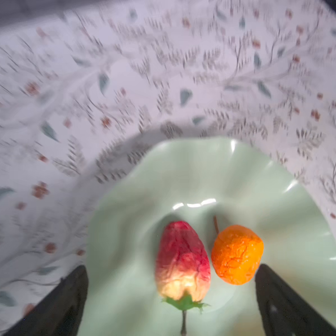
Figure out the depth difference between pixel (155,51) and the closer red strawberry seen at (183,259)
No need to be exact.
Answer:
The difference in camera distance, pixel (155,51) minus the red strawberry seen at (183,259), is 0.13 m.
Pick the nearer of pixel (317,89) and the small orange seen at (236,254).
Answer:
In this photo, of pixel (317,89) and the small orange seen at (236,254), the one closer to the camera is the small orange seen at (236,254).
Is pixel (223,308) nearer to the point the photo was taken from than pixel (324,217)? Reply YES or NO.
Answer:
NO
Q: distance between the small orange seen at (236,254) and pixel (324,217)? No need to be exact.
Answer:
Taking depth into account, the small orange seen at (236,254) and pixel (324,217) are 0.09 m apart.
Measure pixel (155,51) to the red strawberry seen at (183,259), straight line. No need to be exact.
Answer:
In the real scene, pixel (155,51) and the red strawberry seen at (183,259) are separated by 0.28 m, point to point.
